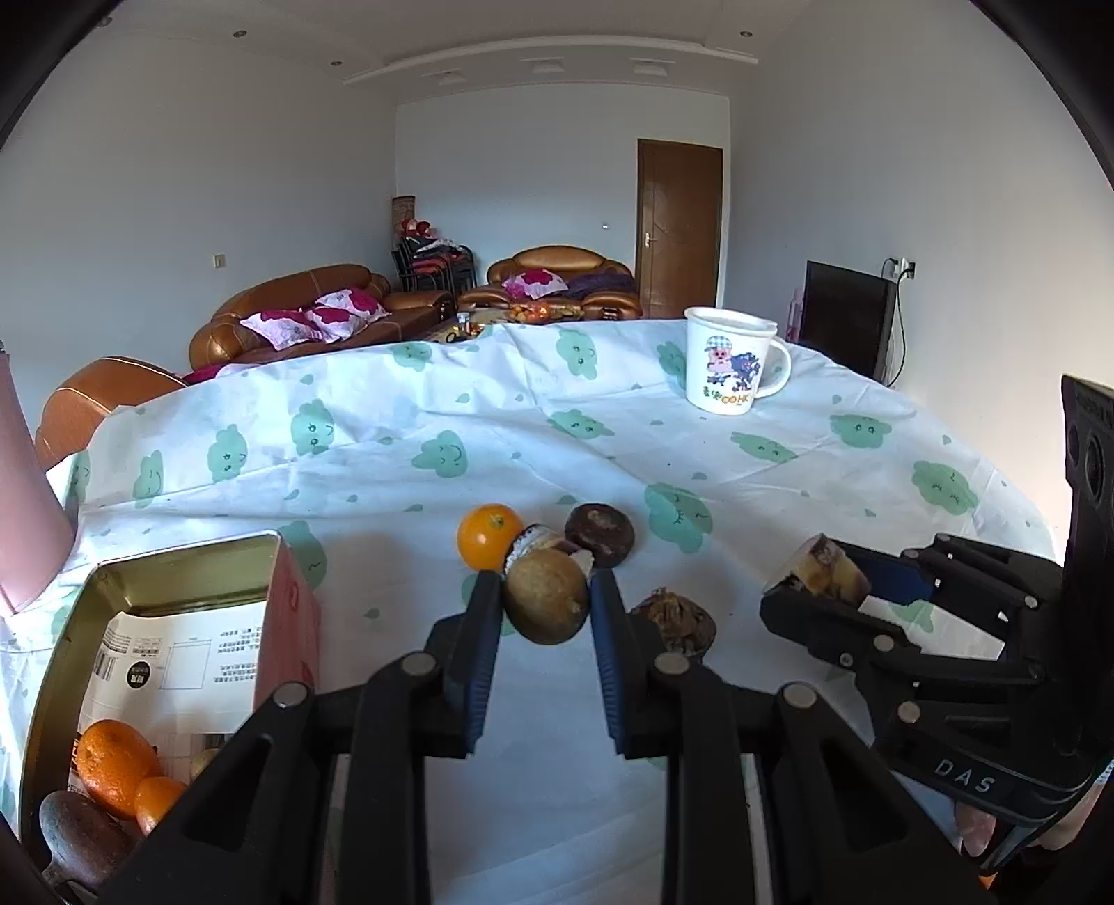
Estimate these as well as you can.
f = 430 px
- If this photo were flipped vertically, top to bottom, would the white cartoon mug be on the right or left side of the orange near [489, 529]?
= right
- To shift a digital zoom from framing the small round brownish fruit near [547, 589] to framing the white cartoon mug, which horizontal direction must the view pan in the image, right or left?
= right
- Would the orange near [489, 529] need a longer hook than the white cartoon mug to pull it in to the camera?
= no
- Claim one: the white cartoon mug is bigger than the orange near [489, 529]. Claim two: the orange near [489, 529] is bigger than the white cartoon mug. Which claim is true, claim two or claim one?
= claim one
